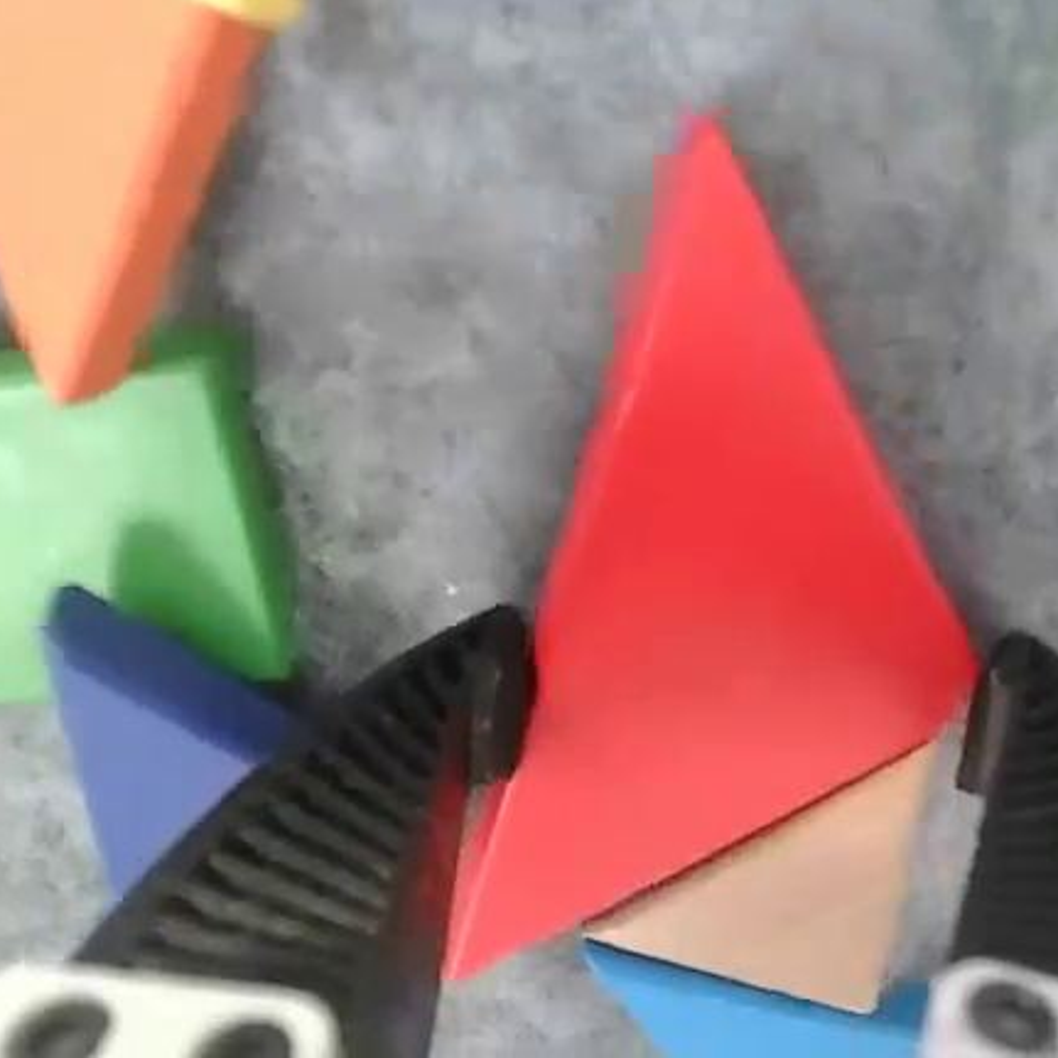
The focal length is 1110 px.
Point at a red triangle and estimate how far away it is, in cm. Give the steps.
Pixel: (752, 639)
Endpoints: (560, 543), (972, 665)
Apparent size = √((972 - 560)² + (665 - 543)²) = 430 px
Physical size ≈ 4.3 cm
Distance from the camera = focal length · physical size / apparent size = 1110 · 4.3 / 430 = 11.1 cm
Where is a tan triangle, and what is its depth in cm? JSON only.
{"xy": [791, 911], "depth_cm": 12.7}
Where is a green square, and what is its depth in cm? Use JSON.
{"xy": [1, 494], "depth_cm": 10.6}
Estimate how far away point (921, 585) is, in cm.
10.8
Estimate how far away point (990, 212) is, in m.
0.10
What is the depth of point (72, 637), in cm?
10.4
